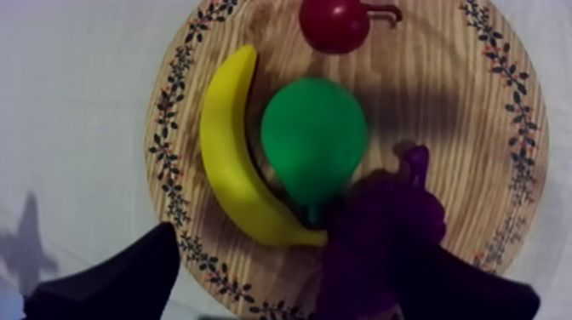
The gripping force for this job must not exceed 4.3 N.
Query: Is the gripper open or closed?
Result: Open.
Query: Measure the straight-line distance from the banana at (225, 162) to the small red fruit at (334, 24). In cm, please. Number only.
Result: 11.5
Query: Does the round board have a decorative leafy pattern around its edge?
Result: Yes, it does.
Query: Give the depth of the banana at (225, 162) relative to the camera. In cm, please. Number only.
Result: 21.2
Query: Which of the spot at pixel (373, 31) or the pear at (313, 140) is the shorter distance from the camera?
Result: pear at (313, 140)
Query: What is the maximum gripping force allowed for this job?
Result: 4.3 N
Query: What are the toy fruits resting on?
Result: The toy fruits are on a round wooden board.
